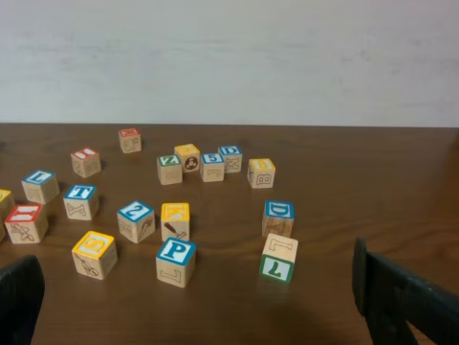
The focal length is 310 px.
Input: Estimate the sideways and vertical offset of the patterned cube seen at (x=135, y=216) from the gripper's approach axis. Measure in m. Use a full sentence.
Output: The in-plane displacement from the gripper axis to the patterned cube seen at (x=135, y=216) amounts to 0.065 meters left and 0.111 meters down.
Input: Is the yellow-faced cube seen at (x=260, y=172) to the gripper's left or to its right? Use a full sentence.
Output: To grasp the yellow-faced cube seen at (x=260, y=172), the jaws have to slide right.
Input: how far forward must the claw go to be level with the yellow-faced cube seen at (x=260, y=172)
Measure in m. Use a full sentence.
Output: Moving straight along its axis, the tool tip reaches the level of the yellow-faced cube seen at (x=260, y=172) after 0.316 meters.
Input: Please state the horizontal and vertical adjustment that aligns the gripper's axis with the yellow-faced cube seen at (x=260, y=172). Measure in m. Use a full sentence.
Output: The sideways and vertical offset from the gripper's axis to the yellow-faced cube seen at (x=260, y=172) is 0.088 meters right and 0.107 meters down.
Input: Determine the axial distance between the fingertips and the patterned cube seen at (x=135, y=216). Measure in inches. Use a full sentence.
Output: For the fingertips to be even with the patterned cube seen at (x=135, y=216), the arm must advance 8.3 inches.
